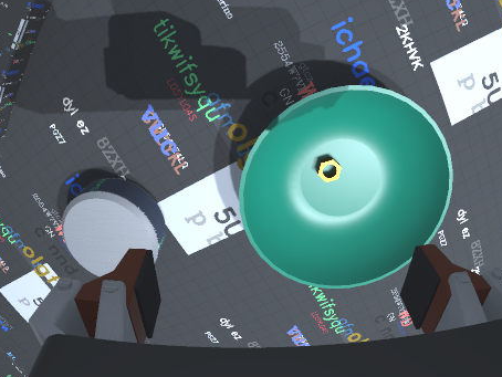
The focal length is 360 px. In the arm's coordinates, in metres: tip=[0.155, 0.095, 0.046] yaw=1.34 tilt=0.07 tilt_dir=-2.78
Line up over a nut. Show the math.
Nut: pixel (331, 175)
Where the gripper would land: (272, 150)
Offset right in the picture ≈ 0.045 m
Offset up in the picture ≈ -0.022 m
Picture right, in the arm's axes = (cos(yaw), sin(yaw)) = (cos(1.34), sin(1.34)) = (0.229, 0.973)
Picture up, in the arm's axes = (-sin(yaw), cos(yaw)) = (-0.973, 0.229)
Move = offset right * picture right + offset up * picture up = 0.045 * (0.229, 0.973) + (-0.022) * (-0.973, 0.229) = (0.032, 0.039) m
Target = tip + move = (0.155, 0.095) + (0.032, 0.039) = (0.187, 0.134) m
Length of the move = sqrt(0.032^2 + 0.039^2) = 0.050 m
Lined up before the move (within 0.02 m)? 0.050 >= 0.02, so no
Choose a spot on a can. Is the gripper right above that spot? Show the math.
Can: pixel (112, 223)
Where the gripper would land: (272, 150)
Offset right in the picture ≈ -0.120 m
Offset up in the picture ≈ -0.053 m
Picture right, in the arm's axes = (cos(yaw), sin(yaw)) = (cos(1.34), sin(1.34)) = (0.229, 0.973)
Picture up, in the arm's axes = (-sin(yaw), cos(yaw)) = (-0.973, 0.229)
Move = offset right * picture right + offset up * picture up = -0.120 * (0.229, 0.973) + (-0.053) * (-0.973, 0.229) = (0.024, -0.129) m
Target = tip + move = (0.155, 0.095) + (0.024, -0.129) = (0.179, -0.034) m
Length of the move = sqrt(0.024^2 + (-0.129)^2) = 0.131 m
Lined up (within 0.02 m)? 0.131 >= 0.02, so no
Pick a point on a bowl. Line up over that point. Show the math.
Bowl: pixel (354, 207)
Where the gripper would land: (272, 150)
Offset right in the picture ≈ 0.069 m
Offset up in the picture ≈ -0.052 m
Picture right, in the arm's axes = (cos(yaw), sin(yaw)) = (cos(1.34), sin(1.34)) = (0.229, 0.973)
Picture up, in the arm's axes = (-sin(yaw), cos(yaw)) = (-0.973, 0.229)
Move = offset right * picture right + offset up * picture up = 0.069 * (0.229, 0.973) + (-0.052) * (-0.973, 0.229) = (0.066, 0.055) m
Target = tip + move = (0.155, 0.095) + (0.066, 0.055) = (0.221, 0.150) m
Length of the move = sqrt(0.066^2 + 0.055^2) = 0.086 m
Lined up before the move (within 0.02 m)? 0.086 >= 0.02, so no
